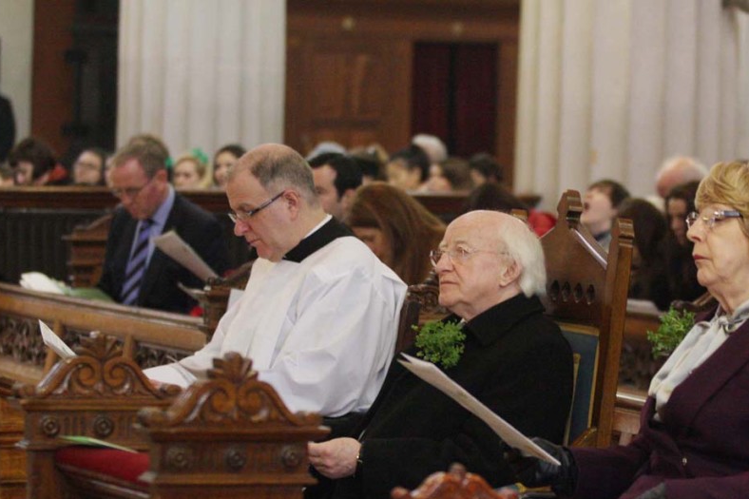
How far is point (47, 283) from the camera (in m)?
13.697
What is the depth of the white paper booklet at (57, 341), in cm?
698.8
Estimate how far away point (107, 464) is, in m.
5.353
